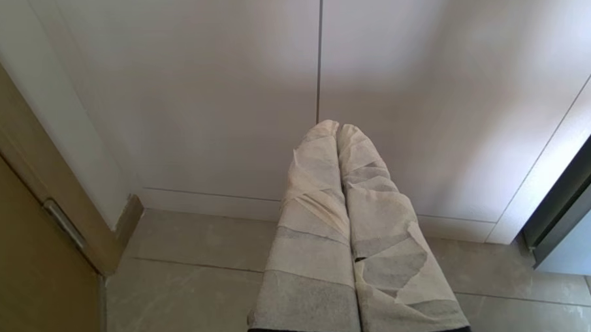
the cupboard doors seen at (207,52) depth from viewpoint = 0.77 m
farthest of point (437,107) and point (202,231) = point (202,231)
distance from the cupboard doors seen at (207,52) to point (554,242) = 0.87 m
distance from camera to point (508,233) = 1.10 m
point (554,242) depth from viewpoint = 0.99 m
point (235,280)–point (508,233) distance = 0.70 m
